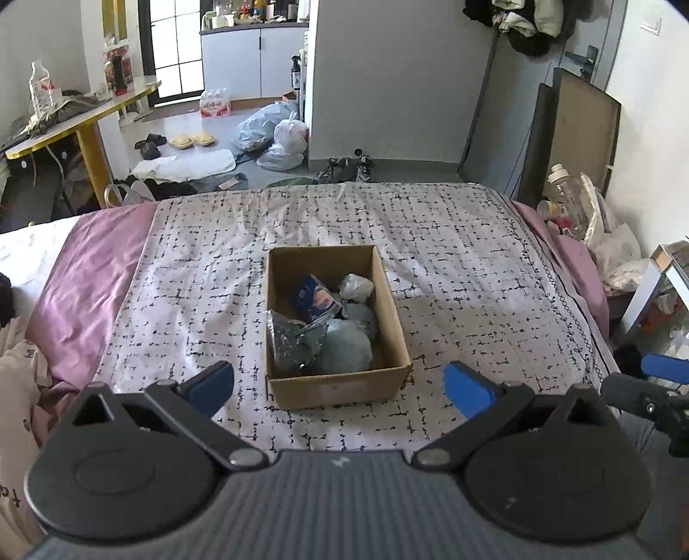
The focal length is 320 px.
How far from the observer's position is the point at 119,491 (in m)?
0.040

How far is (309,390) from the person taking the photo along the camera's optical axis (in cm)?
33.1

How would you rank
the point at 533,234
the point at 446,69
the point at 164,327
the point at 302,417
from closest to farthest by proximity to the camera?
1. the point at 302,417
2. the point at 164,327
3. the point at 533,234
4. the point at 446,69

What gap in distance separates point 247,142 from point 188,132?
0.843 m

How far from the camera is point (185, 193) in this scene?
1.435 m

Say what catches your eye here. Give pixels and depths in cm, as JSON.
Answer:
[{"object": "open brown cardboard box", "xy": [336, 328], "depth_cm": 37.1}, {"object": "black-checked white bedspread", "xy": [452, 259], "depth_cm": 60.9}]

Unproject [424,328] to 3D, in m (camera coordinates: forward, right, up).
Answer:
(0.478, 0.129, -0.063)

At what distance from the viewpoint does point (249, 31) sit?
6.077 feet

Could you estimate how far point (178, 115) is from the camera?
2.320m

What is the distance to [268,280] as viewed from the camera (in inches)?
15.89

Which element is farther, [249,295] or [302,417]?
[249,295]

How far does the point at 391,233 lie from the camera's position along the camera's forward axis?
644 mm

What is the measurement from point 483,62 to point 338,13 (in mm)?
812

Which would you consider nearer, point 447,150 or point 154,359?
point 154,359

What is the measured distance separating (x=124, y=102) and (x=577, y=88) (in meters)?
1.265

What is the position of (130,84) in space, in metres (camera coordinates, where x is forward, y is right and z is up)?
(0.722, -0.691, 0.667)

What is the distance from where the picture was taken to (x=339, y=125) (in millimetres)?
1521

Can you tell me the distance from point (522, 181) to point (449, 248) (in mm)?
424
